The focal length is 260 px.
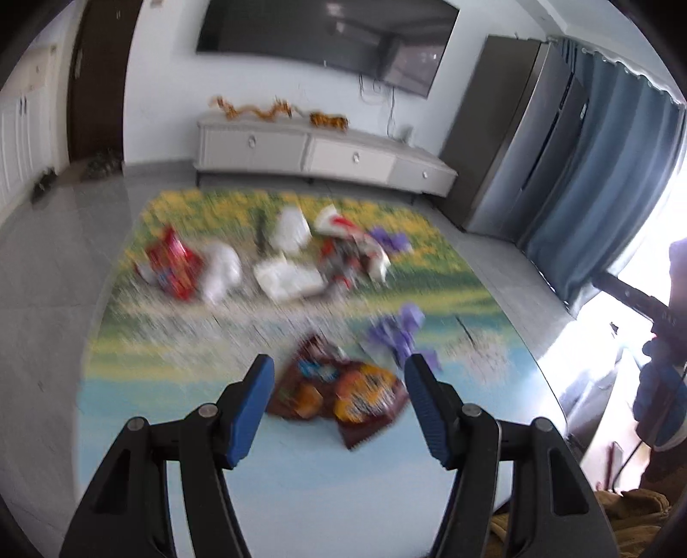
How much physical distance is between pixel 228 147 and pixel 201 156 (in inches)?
6.33

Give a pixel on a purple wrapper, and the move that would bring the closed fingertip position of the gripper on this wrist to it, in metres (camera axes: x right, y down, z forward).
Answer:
[403, 330], offset (0.065, 0.007, 0.130)

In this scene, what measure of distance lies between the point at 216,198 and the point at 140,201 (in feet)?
3.741

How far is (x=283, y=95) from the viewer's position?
126.6cm

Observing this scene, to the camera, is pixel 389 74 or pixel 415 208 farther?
pixel 415 208

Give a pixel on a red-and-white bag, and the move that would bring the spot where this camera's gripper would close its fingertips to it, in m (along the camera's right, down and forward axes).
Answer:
(372, 247), offset (0.045, -0.092, 0.227)

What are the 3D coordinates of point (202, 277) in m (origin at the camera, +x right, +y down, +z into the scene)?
(-0.158, -0.013, 0.273)

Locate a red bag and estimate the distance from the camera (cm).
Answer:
[173, 266], 24.4 cm

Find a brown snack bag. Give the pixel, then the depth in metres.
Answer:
[338, 394], 0.194 metres

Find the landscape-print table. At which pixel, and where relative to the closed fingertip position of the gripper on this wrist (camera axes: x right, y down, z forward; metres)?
[300,480], offset (-0.031, 0.117, 0.036)

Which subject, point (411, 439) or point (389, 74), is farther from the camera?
point (389, 74)

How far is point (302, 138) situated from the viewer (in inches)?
50.60

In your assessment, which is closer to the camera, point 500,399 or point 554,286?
point 500,399

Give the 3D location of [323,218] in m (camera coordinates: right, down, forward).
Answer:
(-0.025, -0.105, 0.380)

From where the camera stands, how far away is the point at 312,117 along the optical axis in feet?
4.431

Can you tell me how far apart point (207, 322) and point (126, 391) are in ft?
0.373

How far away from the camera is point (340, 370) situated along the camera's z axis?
218 mm

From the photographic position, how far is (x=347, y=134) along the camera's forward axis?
1431mm

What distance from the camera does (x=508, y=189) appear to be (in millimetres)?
1571

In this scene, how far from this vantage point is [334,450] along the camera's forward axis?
0.636ft

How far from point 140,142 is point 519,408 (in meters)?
2.075

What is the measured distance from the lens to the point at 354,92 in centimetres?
137.7
